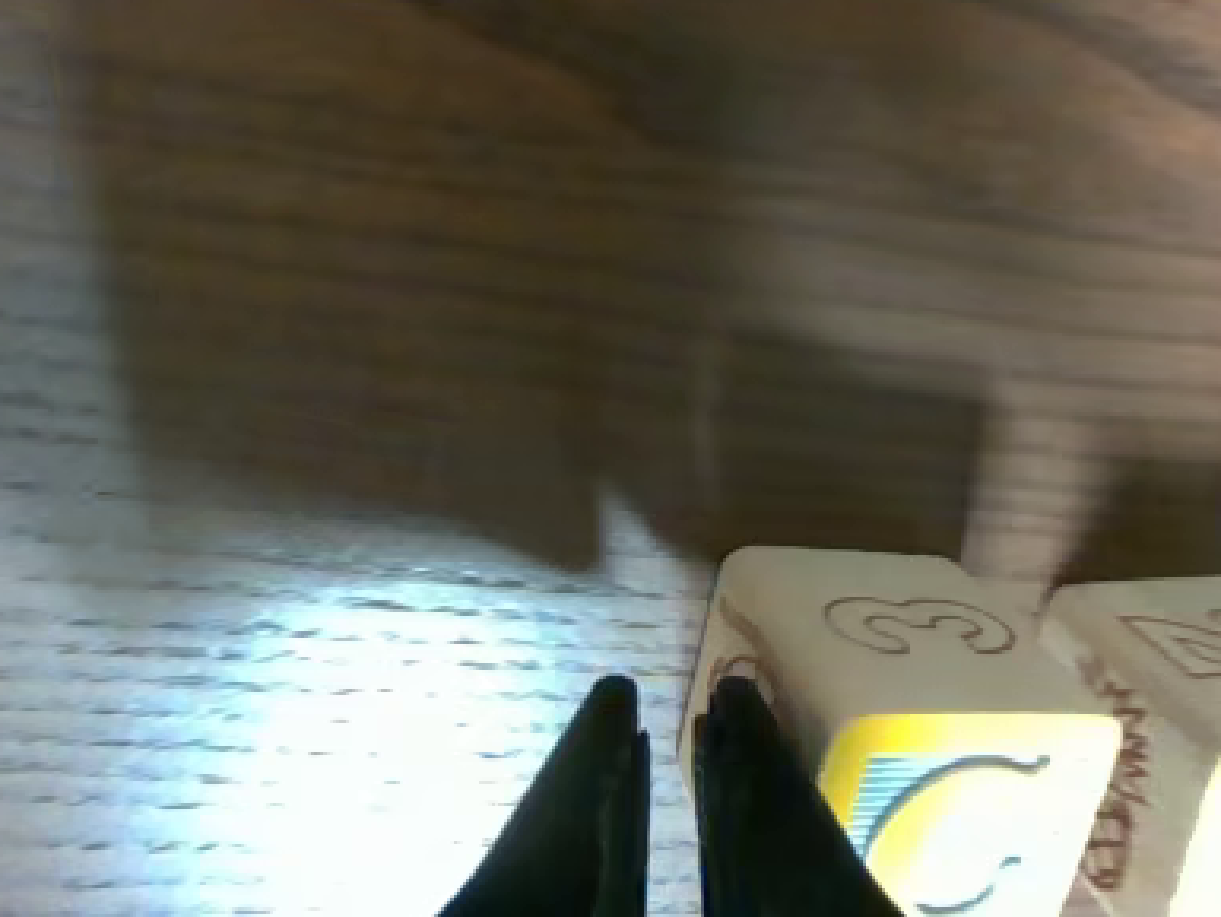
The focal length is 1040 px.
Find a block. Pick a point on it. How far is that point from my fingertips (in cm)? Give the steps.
Where the fingertips would meet: at (653, 737), depth ≈ 9.5 cm
Block: at (956, 740), depth ≈ 8.9 cm
Ahead = object depth − fingertip depth = 8.9 − 9.5 = -0.6 cm
Right of the fingertips ≈ 2.6 cm
Down from the fingertips ≈ -0.2 cm
Distance = √(ahead² + right² + down²) = √((-0.6)² + 2.6² + (-0.2)²) = 2.7 cm
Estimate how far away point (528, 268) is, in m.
0.097
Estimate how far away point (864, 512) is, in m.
0.115
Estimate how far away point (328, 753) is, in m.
0.108
